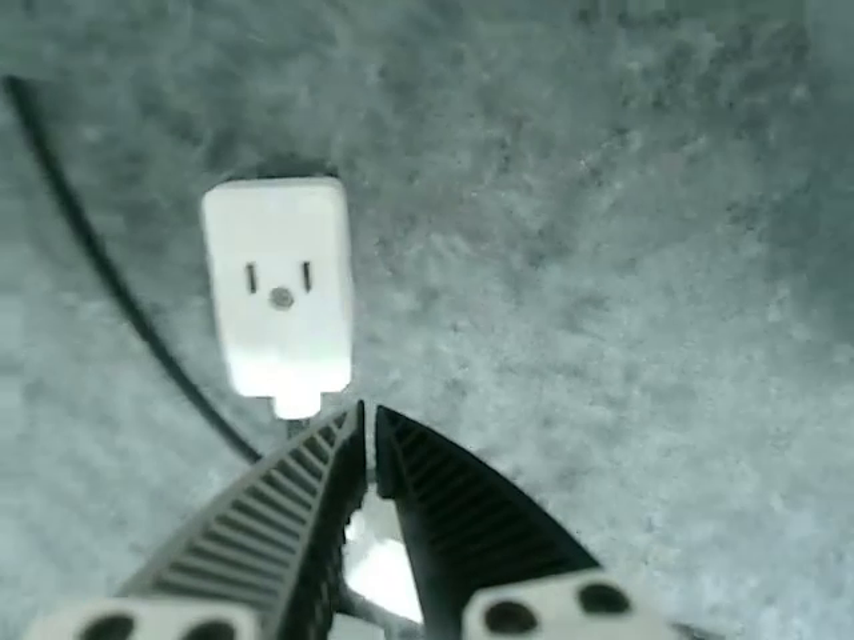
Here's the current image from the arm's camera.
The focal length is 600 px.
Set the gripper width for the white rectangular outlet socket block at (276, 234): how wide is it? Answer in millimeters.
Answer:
32 millimetres
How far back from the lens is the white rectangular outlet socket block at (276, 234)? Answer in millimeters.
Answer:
136 millimetres
